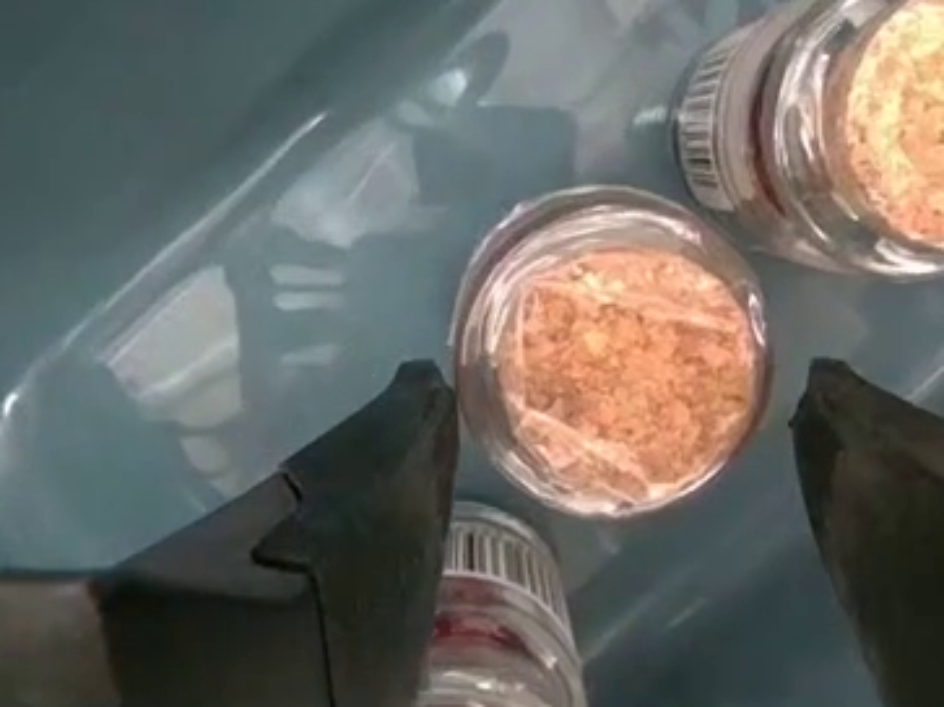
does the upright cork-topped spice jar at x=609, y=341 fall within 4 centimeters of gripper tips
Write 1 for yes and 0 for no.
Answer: 1
